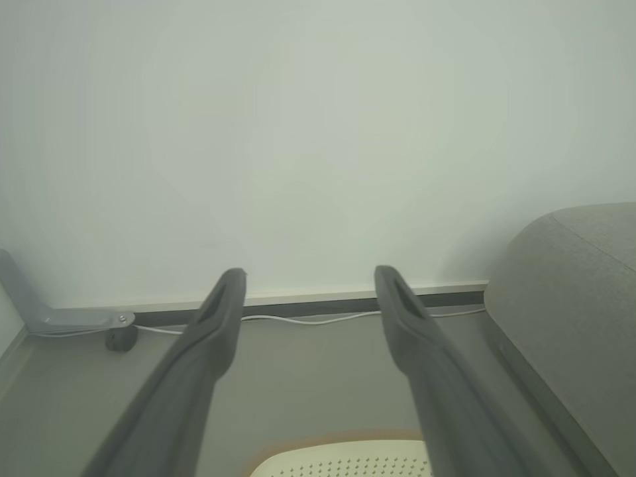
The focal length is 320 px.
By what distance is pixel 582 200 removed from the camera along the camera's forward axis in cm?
72.7

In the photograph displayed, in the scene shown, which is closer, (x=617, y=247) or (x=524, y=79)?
(x=617, y=247)

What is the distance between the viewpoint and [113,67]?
478mm

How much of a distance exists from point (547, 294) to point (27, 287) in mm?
955

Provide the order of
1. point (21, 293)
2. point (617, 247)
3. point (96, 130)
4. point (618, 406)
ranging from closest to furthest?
point (618, 406)
point (617, 247)
point (96, 130)
point (21, 293)

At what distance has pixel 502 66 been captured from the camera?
0.55 meters

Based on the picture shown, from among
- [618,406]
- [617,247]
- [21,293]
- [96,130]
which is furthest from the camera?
[21,293]

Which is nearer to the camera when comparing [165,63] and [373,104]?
[165,63]

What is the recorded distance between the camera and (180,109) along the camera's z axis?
52.2cm

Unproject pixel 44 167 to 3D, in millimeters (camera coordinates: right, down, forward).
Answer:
(-464, -121, 537)

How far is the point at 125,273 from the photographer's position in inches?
26.45

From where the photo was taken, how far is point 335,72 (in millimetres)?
525

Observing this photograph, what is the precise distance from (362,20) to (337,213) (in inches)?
12.85

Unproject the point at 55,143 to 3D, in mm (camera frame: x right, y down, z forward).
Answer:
(-429, -156, 519)

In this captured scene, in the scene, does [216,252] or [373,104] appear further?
[216,252]

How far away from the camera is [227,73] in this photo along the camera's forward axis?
19.84 inches

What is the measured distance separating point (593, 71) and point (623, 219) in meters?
0.28

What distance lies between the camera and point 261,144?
57.0cm

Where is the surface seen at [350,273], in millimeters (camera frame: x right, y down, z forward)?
(76, 83, 754)

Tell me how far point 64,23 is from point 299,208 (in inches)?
17.63

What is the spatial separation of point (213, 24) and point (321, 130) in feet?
0.73

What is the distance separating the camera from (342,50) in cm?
50.8

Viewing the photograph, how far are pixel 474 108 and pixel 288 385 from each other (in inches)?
24.61
